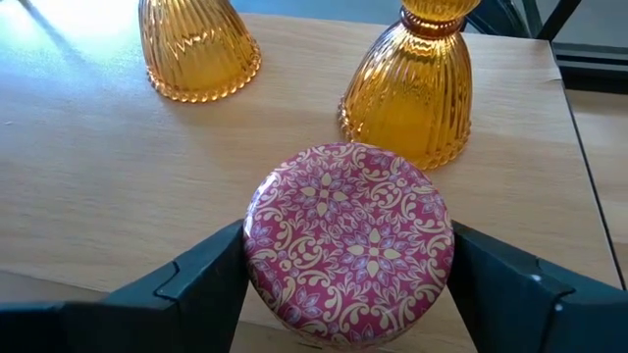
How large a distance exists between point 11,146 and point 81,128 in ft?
0.115

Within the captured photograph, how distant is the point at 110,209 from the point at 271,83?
0.352 feet

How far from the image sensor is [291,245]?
0.086 metres

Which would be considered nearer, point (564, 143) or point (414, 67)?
point (414, 67)

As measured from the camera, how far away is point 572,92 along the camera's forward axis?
0.211 m

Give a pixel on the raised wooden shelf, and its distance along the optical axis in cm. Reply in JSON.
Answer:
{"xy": [89, 197], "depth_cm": 15.1}

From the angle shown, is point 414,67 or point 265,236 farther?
point 414,67

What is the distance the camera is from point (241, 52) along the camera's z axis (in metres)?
0.181

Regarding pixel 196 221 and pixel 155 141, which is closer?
pixel 196 221

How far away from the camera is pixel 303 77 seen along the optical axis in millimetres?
192

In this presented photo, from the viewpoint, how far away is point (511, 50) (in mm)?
201

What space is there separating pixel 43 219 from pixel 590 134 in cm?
29.0

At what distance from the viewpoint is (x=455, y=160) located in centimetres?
16.1

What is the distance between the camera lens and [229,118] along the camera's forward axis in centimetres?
17.6

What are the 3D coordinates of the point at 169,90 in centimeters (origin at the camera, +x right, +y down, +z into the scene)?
(-8.7, -5.0, 18.1)

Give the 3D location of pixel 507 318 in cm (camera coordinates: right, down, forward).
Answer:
(4.2, 3.2, 7.1)

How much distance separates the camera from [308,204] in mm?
92

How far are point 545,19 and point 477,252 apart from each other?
20.1cm

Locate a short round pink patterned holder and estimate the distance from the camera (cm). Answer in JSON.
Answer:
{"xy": [348, 246], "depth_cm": 8.6}
